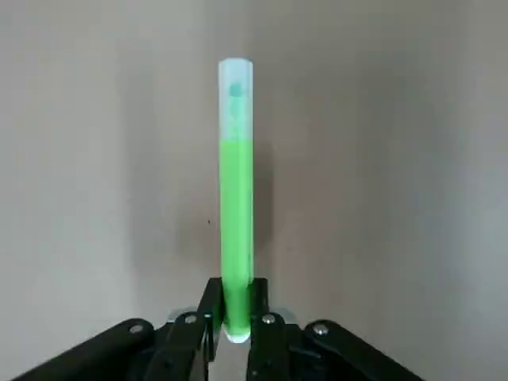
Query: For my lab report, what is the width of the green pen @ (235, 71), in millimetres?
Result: I'd put it at 15 mm.
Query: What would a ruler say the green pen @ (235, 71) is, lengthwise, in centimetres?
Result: It's 12.8 cm long.
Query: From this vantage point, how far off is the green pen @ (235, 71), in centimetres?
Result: I'd say 13.3 cm.
